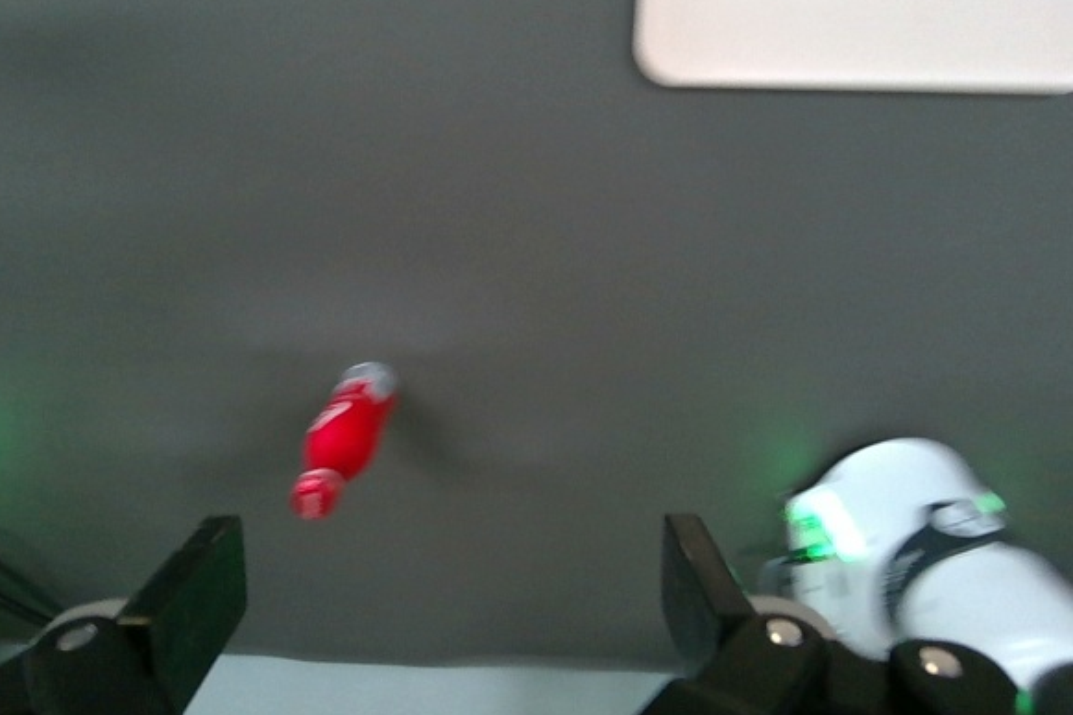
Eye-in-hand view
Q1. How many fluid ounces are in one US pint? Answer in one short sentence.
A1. There are 16 fluid ounces in one US pint.

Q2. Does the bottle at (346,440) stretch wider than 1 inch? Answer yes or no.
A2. yes

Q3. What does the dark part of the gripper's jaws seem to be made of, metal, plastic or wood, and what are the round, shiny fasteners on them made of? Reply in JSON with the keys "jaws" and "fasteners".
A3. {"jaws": "plastic", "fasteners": "metal"}

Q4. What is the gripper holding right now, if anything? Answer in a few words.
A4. Nothing, it's open and empty

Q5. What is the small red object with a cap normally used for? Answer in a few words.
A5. Holding a drink

